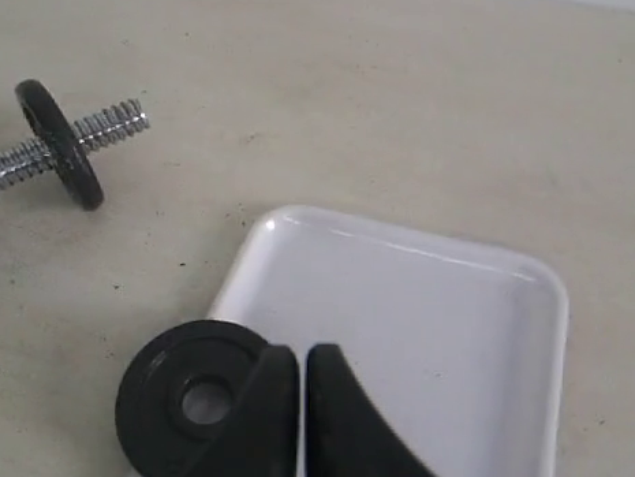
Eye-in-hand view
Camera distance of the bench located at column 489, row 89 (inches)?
21.2 inches
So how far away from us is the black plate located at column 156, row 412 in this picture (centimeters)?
34.7 centimeters
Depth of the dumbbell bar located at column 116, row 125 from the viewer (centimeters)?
42.5 centimeters
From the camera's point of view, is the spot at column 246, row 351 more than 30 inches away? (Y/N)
N
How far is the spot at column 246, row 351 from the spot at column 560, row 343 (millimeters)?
174 millimeters
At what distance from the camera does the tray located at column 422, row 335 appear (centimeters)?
39.8 centimeters
